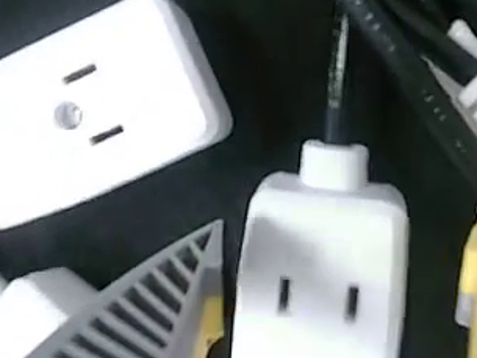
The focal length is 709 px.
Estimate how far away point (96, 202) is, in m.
0.150
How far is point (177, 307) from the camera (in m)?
0.107
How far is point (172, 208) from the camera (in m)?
0.148
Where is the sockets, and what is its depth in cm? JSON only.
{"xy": [311, 330], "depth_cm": 12.6}
